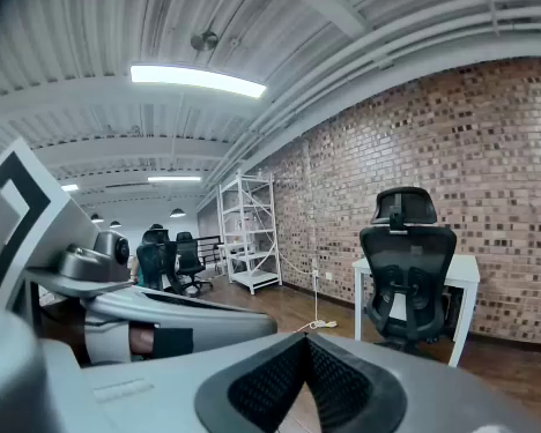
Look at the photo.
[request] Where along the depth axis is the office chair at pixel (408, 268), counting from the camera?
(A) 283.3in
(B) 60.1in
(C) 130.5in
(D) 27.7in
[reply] (D)
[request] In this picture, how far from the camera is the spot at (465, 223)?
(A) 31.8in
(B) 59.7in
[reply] (A)
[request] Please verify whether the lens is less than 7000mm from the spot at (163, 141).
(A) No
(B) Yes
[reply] (B)
